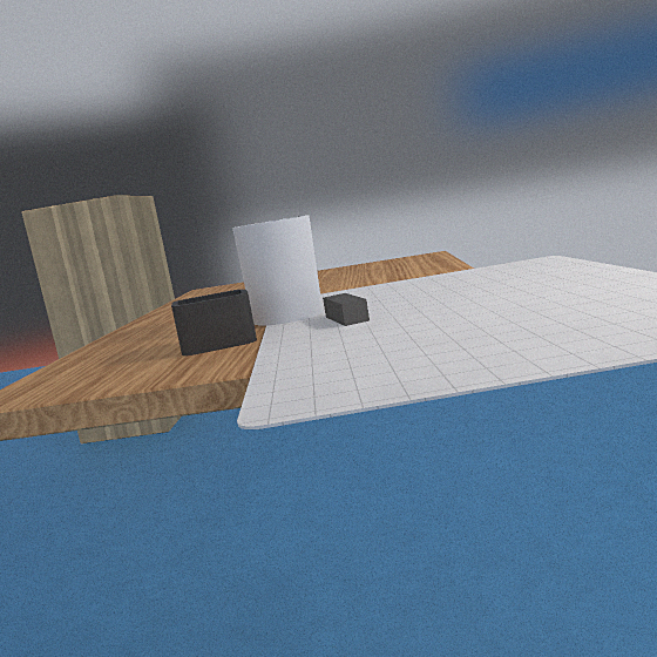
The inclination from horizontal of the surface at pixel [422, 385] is 0°.
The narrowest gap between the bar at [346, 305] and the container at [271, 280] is 24 mm.
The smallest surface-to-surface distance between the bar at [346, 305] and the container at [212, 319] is 86 mm.
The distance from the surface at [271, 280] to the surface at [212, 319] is 103 mm.
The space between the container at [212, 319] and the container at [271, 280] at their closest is 33 mm.
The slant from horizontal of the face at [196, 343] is 90°.
